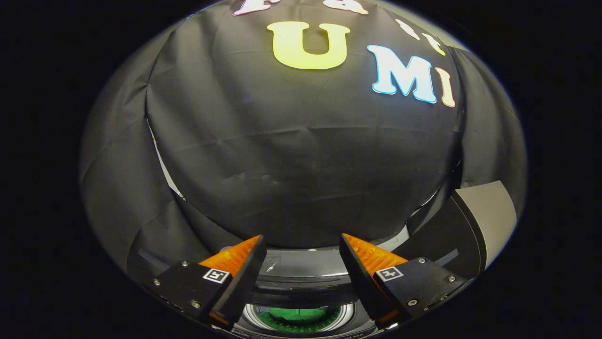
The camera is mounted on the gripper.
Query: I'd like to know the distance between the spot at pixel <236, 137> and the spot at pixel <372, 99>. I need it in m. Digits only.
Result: 0.540
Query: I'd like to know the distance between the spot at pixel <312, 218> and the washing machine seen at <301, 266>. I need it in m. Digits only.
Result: 0.506
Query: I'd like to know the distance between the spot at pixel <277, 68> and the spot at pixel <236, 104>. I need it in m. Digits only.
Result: 0.202
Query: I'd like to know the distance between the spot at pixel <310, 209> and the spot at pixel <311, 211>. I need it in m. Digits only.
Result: 0.017
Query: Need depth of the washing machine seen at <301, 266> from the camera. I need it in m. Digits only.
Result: 0.278
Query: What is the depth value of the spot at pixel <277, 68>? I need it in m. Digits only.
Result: 0.397
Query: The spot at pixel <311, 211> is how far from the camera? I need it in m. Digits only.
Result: 0.752
